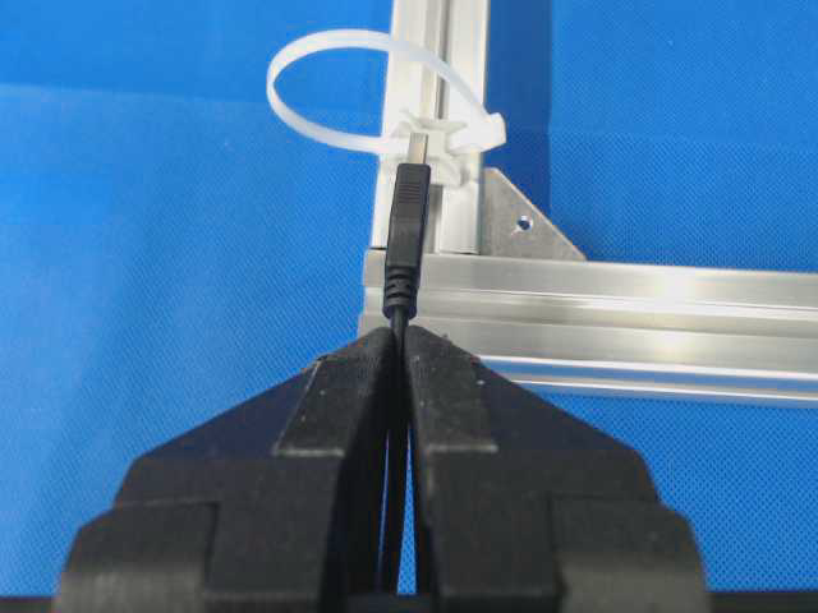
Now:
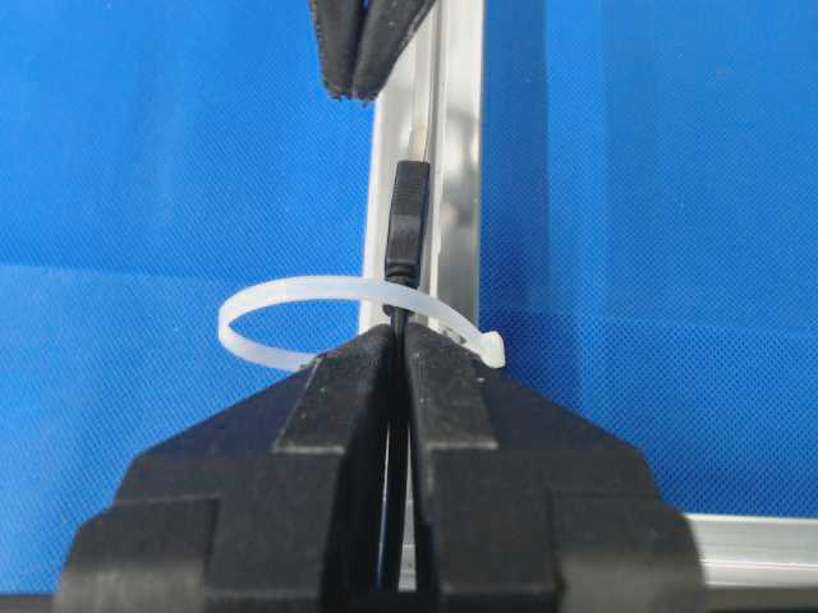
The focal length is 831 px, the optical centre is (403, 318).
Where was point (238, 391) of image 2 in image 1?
[278, 194]
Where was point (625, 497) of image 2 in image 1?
on the gripper
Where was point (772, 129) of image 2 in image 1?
out of view
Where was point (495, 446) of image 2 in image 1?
on the gripper
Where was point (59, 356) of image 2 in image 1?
[124, 167]
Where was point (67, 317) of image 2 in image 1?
[130, 135]
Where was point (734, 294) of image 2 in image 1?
[714, 113]
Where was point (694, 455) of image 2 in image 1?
[674, 244]
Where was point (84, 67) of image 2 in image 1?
out of view
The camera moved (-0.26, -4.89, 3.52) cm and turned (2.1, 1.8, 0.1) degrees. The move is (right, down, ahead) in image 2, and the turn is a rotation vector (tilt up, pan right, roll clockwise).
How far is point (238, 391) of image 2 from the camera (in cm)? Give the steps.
Match in image 1: (278, 194)
Lens distortion: small
Corrected for the turn = (278, 194) rotated by (-2.1, -1.8, -0.1) degrees = (252, 225)
Disparity in y = 225 - 391 = -166 px
Pixels from centre = 225 - 318 = -93 px
Depth = (focal length * move down - pixels from centre * move ahead) / disparity = (831 * (-4.89) - (-93) * 3.52) / (-166) = (-4063.59 - (-327.36)) / (-166) = -3736.23 / (-166) = 22.5 cm
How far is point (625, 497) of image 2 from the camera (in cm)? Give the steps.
Match in image 1: it moves with the camera, so can't triangulate
Depth by eye: about 7.6 cm
